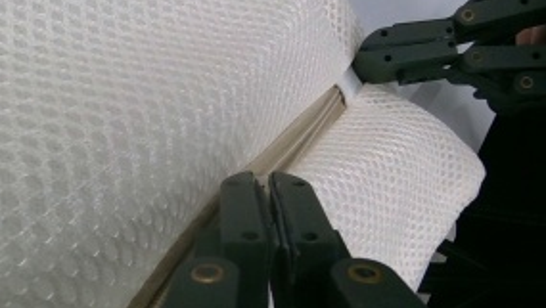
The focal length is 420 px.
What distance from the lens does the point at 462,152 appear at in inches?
8.17

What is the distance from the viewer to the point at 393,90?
21.2cm

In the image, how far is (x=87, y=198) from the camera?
10.2 centimetres

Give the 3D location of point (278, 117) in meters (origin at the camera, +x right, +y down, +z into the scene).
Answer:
(0.002, -0.013, 0.159)

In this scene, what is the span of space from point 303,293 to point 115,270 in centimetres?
4.5

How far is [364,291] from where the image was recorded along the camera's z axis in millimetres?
65

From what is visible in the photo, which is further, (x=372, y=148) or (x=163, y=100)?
(x=372, y=148)

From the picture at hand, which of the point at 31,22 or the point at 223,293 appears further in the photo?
the point at 31,22

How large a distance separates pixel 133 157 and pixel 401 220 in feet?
0.381

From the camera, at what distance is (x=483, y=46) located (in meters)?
0.189

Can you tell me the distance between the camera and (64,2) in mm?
112

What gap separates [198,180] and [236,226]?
3.6cm

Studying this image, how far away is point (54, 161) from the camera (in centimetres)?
9.7

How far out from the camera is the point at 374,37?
0.647 feet

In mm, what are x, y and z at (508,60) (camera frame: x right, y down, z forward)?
(96, -38, 187)

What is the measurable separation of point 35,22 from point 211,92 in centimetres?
5.4

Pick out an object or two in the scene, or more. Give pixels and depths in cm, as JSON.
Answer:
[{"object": "zipper track", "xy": [276, 157], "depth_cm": 14.8}]

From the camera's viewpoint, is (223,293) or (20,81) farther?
(20,81)
